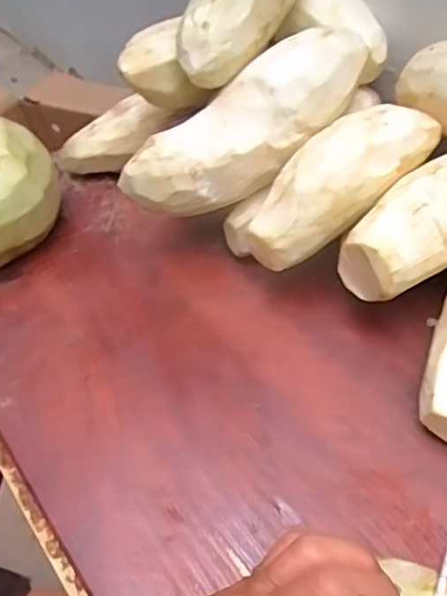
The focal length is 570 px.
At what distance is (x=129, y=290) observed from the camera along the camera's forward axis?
45.8 cm

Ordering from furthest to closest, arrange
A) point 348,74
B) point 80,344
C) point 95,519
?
point 80,344
point 348,74
point 95,519

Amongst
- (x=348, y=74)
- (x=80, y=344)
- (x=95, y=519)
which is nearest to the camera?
(x=95, y=519)

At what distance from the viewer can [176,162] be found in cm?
39.1

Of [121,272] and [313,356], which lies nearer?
[313,356]

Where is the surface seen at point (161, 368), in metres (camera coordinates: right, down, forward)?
(-0.043, 0.050, 0.411)

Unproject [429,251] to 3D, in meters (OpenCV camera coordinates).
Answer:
(0.128, -0.029, 0.346)

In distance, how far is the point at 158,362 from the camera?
414 millimetres

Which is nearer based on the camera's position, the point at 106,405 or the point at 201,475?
the point at 201,475

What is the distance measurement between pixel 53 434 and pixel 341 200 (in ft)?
0.801

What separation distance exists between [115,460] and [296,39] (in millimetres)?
306

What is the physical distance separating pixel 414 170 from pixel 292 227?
93 mm

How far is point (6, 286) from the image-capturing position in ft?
1.573

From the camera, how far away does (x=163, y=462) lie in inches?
14.46

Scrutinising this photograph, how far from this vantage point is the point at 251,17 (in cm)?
38.4

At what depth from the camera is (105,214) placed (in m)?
0.511

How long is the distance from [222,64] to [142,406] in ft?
0.772

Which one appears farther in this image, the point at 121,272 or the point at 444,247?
the point at 121,272

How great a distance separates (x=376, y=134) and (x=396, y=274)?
96 mm

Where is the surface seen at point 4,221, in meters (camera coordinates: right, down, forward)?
(-0.158, -0.056, 0.439)

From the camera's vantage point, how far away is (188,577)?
1.049 feet

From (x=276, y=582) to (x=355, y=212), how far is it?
231mm

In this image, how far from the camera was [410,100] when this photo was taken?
1.327 ft
